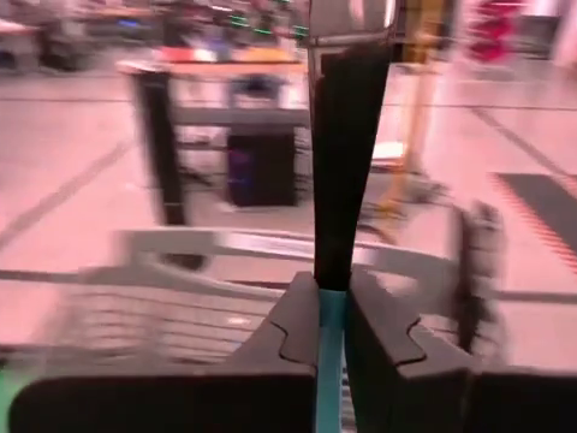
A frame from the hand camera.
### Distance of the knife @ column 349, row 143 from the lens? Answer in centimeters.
7.6 centimeters.

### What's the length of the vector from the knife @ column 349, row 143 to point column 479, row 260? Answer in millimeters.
210 millimeters.

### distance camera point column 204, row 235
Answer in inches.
10.8 inches.

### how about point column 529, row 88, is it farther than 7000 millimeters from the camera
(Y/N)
N.

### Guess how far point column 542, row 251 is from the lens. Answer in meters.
2.069 meters.

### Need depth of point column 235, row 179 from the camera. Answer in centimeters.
236.6 centimeters.

